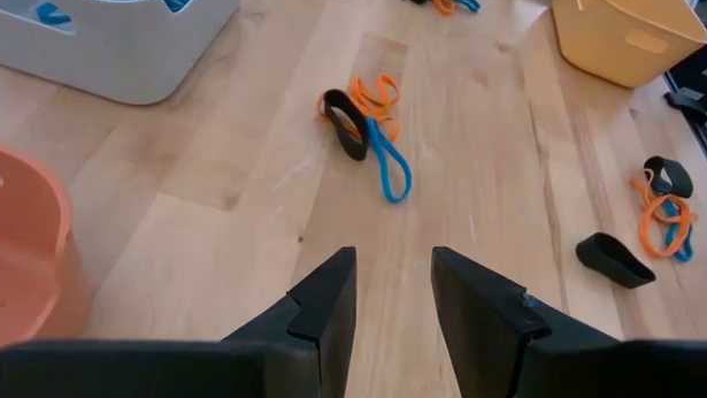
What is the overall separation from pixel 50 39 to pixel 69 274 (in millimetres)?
163

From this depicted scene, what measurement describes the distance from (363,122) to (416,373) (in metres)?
0.179

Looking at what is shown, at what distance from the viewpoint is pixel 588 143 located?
37.7 cm

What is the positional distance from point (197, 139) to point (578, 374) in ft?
0.865

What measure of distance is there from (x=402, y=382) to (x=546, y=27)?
0.515 metres

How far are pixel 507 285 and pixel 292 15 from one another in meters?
0.368

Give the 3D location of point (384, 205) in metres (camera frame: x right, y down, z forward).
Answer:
(0.022, 0.005, 0.269)

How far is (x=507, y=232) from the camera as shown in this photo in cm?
28.4

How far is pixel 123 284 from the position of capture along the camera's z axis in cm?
19.8

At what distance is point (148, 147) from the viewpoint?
0.815 feet

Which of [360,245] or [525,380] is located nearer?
[525,380]

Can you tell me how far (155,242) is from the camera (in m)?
0.215

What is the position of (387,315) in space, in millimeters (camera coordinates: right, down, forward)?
(21, 71, 224)

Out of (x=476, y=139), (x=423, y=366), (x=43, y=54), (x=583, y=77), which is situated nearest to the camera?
(x=423, y=366)

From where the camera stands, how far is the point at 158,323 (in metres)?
0.191

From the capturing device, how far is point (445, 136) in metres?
0.328

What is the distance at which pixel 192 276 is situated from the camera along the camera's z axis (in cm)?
20.9

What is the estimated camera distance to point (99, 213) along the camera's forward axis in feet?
0.709

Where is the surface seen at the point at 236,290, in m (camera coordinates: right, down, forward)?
(-0.066, 0.052, 0.210)

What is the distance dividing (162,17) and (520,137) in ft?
1.005

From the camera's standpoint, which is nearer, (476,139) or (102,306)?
(102,306)

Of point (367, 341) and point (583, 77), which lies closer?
point (367, 341)

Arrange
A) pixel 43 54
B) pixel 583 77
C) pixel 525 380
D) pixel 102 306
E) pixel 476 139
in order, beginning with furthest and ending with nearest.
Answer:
pixel 583 77, pixel 476 139, pixel 43 54, pixel 102 306, pixel 525 380
